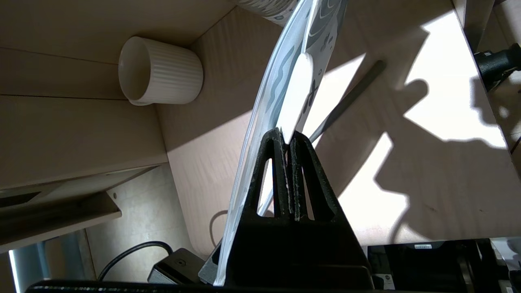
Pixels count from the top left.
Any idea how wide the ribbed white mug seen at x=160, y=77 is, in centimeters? About 9.3 centimeters across.
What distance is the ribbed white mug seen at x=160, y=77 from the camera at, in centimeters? It's about 39.1 centimeters away.
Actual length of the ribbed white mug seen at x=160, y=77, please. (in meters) 0.138 meters or so.
